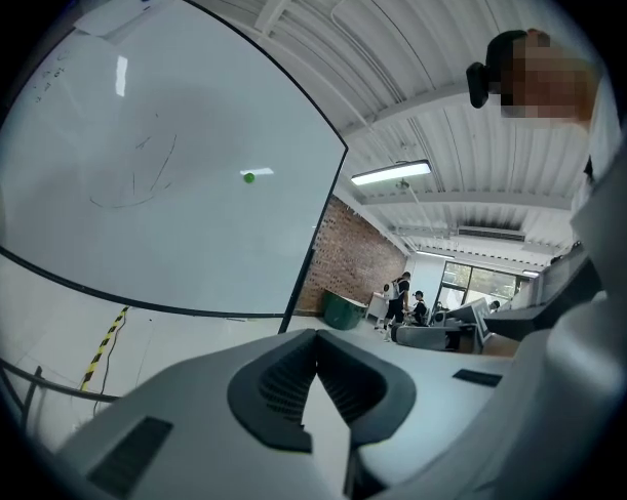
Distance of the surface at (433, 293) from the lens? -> 525cm
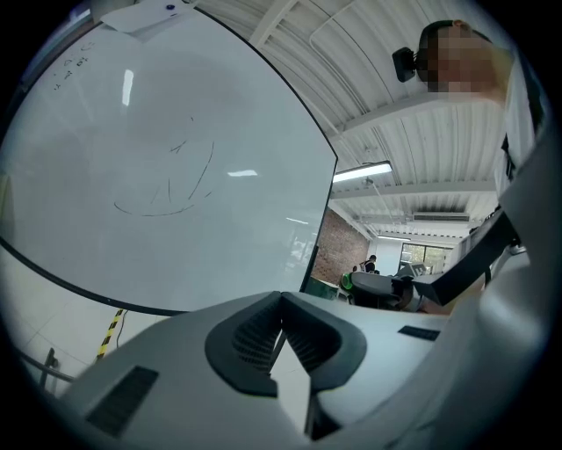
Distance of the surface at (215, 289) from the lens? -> 38cm
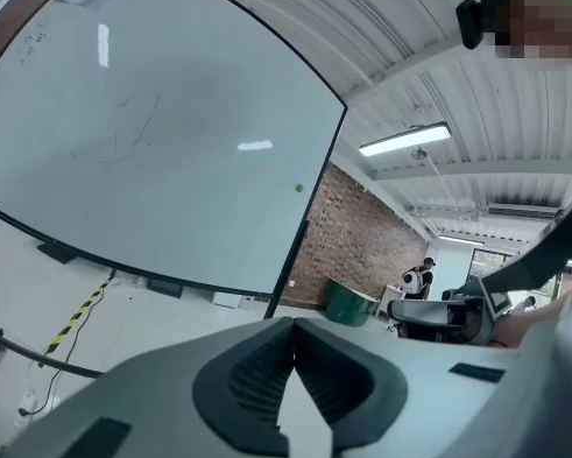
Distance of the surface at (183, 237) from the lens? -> 51cm
